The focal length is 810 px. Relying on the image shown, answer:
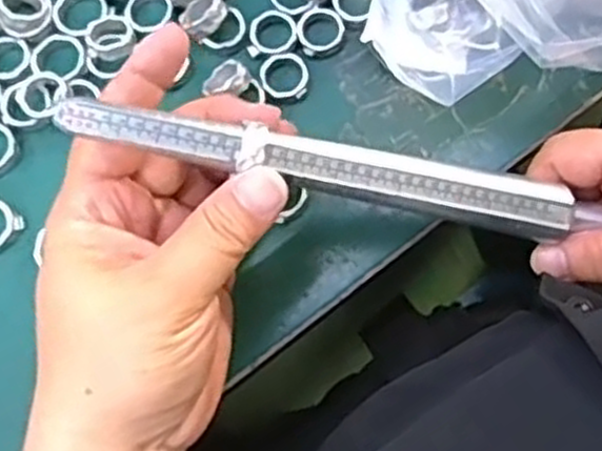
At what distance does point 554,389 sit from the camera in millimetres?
212

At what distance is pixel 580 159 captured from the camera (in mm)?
296

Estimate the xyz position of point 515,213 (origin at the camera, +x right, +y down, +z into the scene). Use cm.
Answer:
(8.0, -0.5, 29.1)

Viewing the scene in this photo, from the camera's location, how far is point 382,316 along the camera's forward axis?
1.406ft

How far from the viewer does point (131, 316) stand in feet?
0.834

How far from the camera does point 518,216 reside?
0.291 metres

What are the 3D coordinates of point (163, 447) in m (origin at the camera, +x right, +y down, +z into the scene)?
(-0.041, 0.068, 0.276)

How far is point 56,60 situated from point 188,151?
136mm

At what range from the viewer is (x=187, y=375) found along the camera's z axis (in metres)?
0.261

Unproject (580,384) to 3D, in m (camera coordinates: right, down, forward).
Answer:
(0.073, 0.040, 0.207)

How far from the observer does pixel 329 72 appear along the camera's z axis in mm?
352

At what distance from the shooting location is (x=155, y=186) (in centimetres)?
28.9

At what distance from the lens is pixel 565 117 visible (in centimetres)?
33.8

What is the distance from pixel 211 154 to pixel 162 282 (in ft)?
0.139
